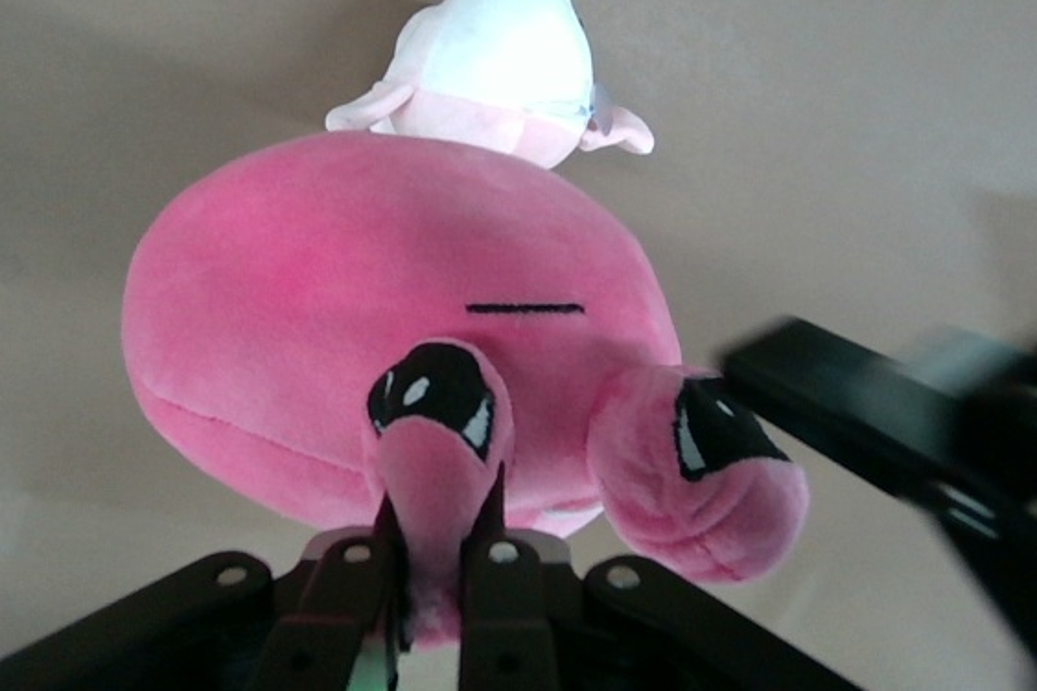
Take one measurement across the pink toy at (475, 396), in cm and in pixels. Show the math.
True size ≈ 17.3 cm
Endpoints: (203, 181), (706, 579)
Apparent size = √((706 − 203)² + (579 − 181)²) = 641 px
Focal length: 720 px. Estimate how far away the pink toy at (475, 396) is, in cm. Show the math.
Distance from the camera = focal length × true size ÷ apparent size = 720 × 17.3 ÷ 641 = 19.4 cm
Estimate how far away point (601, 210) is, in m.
0.212
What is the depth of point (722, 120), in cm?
52.4
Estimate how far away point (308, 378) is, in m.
0.186
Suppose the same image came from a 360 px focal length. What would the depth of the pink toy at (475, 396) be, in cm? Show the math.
Distance from the camera = focal length × true size ÷ apparent size = 360 × 17.3 ÷ 641 = 9.7 cm
